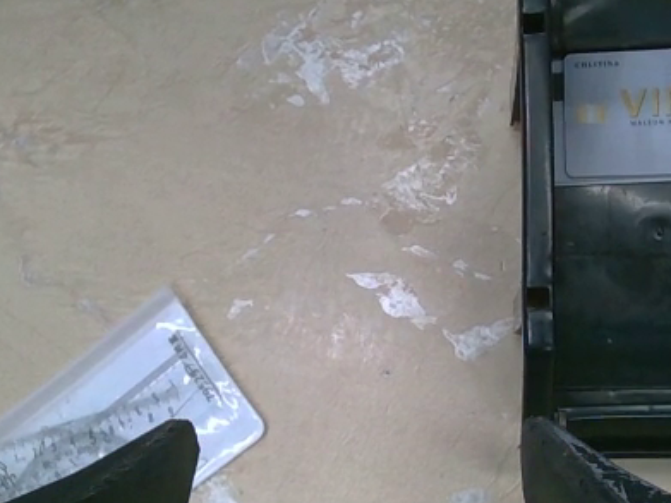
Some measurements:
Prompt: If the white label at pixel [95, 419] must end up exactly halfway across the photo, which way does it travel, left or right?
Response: Right.

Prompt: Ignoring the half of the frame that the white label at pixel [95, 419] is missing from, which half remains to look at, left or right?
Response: Left.

